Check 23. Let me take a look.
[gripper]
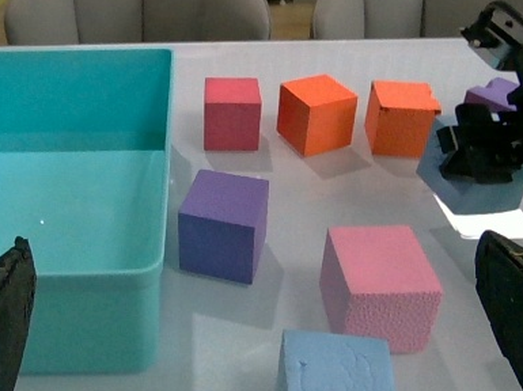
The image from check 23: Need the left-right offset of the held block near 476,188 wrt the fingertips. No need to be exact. Right: 20 cm
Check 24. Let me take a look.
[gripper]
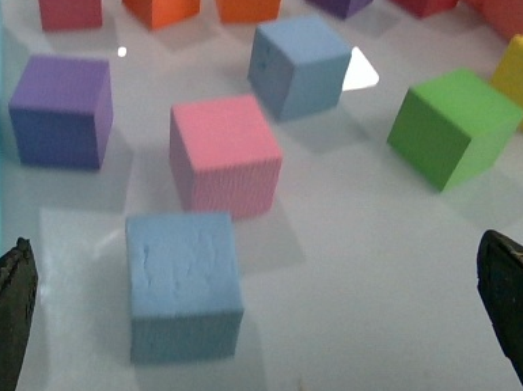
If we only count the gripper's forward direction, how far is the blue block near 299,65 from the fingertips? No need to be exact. 30 cm
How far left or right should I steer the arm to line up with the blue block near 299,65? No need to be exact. Right: 7 cm
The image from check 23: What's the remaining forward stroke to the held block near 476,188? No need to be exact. 24 cm
